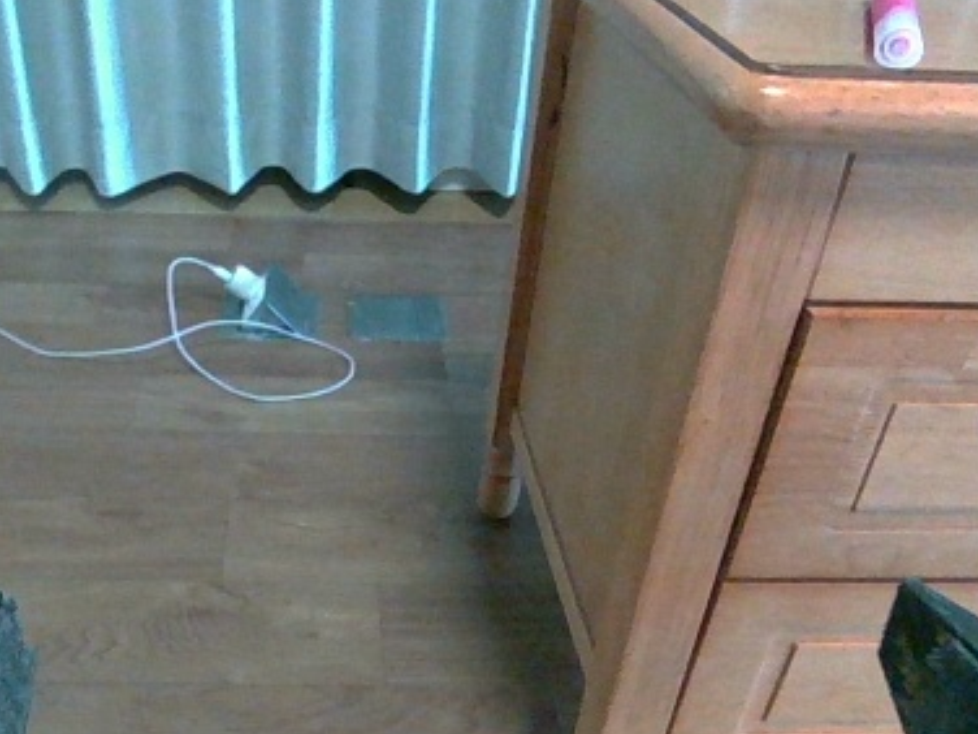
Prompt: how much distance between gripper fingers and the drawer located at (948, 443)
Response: Distance is 17.3 inches.

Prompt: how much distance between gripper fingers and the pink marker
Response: Distance is 14.5 inches.

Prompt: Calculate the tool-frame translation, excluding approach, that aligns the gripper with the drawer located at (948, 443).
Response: Go 10.2 inches to the right and 6.6 inches down.

